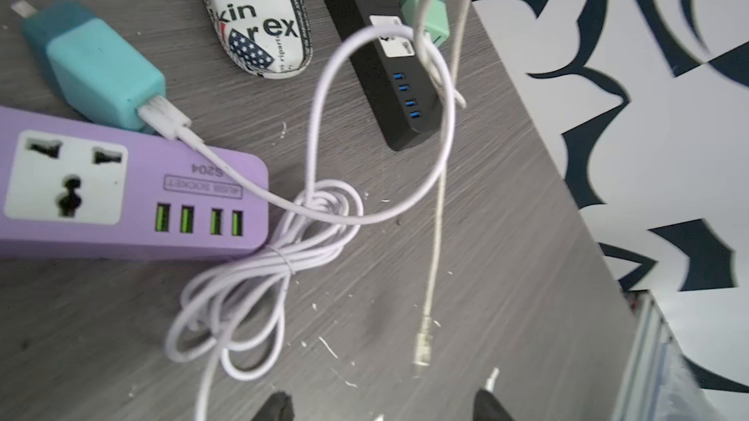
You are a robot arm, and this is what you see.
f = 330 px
Q1. Using only one horizontal arrow key, which one, right or left, walks a crosshair from the purple power strip at pixel 11,182 onto the black power strip at pixel 361,1?
A) right
B) left
A1. A

Q2. If I flick the teal charger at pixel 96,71 sideways toward whichever left-or-right border of the image is farthest, does it go left or right?
A) right
B) left
A2. A

Q3. If something were placed exactly halfway between the black power strip at pixel 361,1 and the purple power strip at pixel 11,182, would it appear to the left of the black power strip at pixel 361,1?
A) yes
B) no
A3. A

Q4. Printing this photo line by line beginning at the top, would the black power strip at pixel 361,1 start printing later than the teal charger?
A) no
B) yes
A4. A

Q5. For the shortest reach from an image edge to the teal charger, should the arm enter from the right or left edge?
A) left
B) right
A5. A

Q6. In standard image coordinates, where y grows downward, which of the black power strip at pixel 361,1 or the teal charger has the larger y value?
A) the teal charger
B) the black power strip
A6. A

